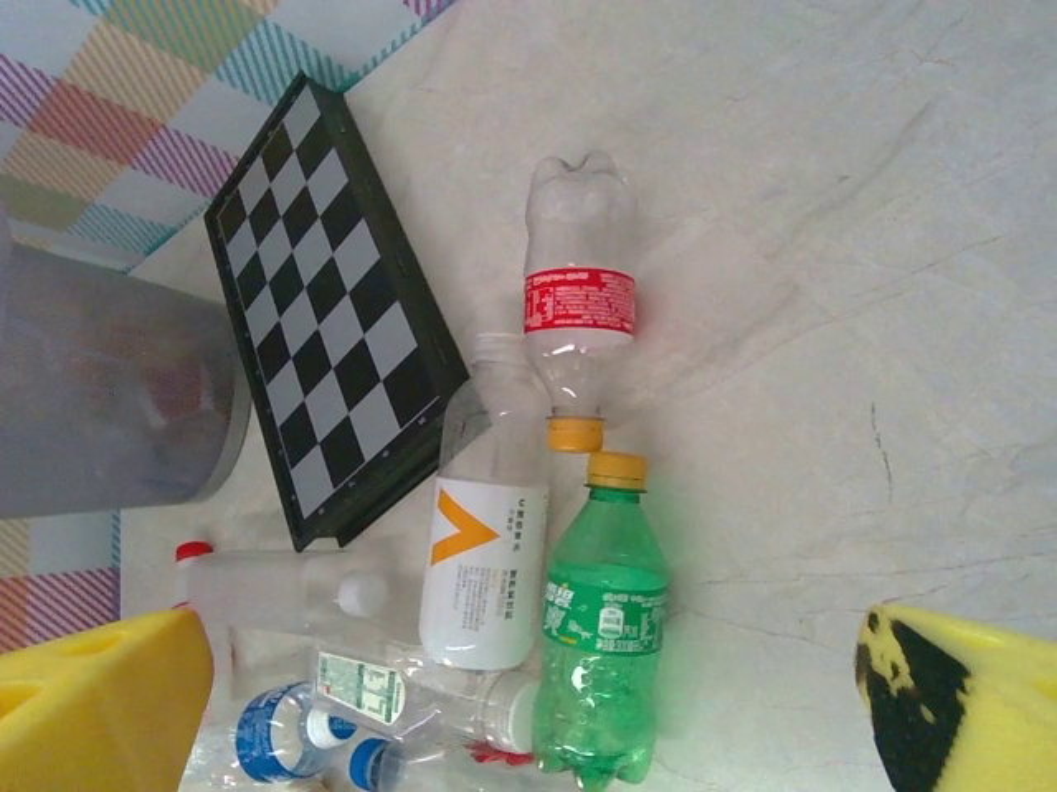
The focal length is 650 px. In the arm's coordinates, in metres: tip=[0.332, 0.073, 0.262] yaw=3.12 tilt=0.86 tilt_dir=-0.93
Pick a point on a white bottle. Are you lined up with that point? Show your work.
White bottle: at (479, 622)
Going straight down, the gripper lands at: (855, 554)
Gap right in the picture ≈ -0.174 m
Gap up in the picture ≈ -0.036 m
Picture right, in the arm's axes = (cos(yaw), sin(yaw)) = (cos(3.12), sin(3.12)) = (-1.000, 0.022)
Picture up, in the arm's axes = (-sin(yaw), cos(yaw)) = (-0.022, -1.000)
Move = gap right × picture right + gap up × picture up = -0.174 × (-1.000, 0.022) + (-0.036) × (-0.022, -1.000) = (0.175, 0.032) m
New position = tip + move = (0.332, 0.073) + (0.175, 0.032) = (0.507, 0.105) m
Distance to move = √(0.175² + 0.032²) = 0.178 m
Lined up (within 0.02 m)? 0.178 ≥ 0.02, so no
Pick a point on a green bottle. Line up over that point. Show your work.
Green bottle: at (606, 576)
Going straight down, the gripper lands at: (855, 554)
Gap right in the picture ≈ -0.099 m
Gap up in the picture ≈ -0.009 m
Picture right, in the arm's axes = (cos(yaw), sin(yaw)) = (cos(3.12), sin(3.12)) = (-1.000, 0.022)
Picture up, in the arm's axes = (-sin(yaw), cos(yaw)) = (-0.022, -1.000)
Move = gap right × picture right + gap up × picture up = -0.099 × (-1.000, 0.022) + (-0.009) × (-0.022, -1.000) = (0.099, 0.007) m
New position = tip + move = (0.332, 0.073) + (0.099, 0.007) = (0.431, 0.080) m
Distance to move = √(0.099² + 0.007²) = 0.099 m
Lined up before moving (within 0.02 m)? 0.099 ≥ 0.02, so no
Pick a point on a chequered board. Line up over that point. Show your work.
Chequered board: at (350, 391)
Going straight down, the gripper lands at: (855, 554)
Gap right in the picture ≈ -0.307 m
Gap up in the picture ≈ 0.108 m
Picture right, in the arm's axes = (cos(yaw), sin(yaw)) = (cos(3.12), sin(3.12)) = (-1.000, 0.022)
Picture up, in the arm's axes = (-sin(yaw), cos(yaw)) = (-0.022, -1.000)
Move = gap right × picture right + gap up × picture up = -0.307 × (-1.000, 0.022) + 0.108 × (-0.022, -1.000) = (0.305, -0.115) m
New position = tip + move = (0.332, 0.073) + (0.305, -0.115) = (0.637, -0.042) m
Distance to move = √(0.305² + (-0.115)²) = 0.326 m
Lined up before moving (within 0.02 m)? 0.326 ≥ 0.02, so no
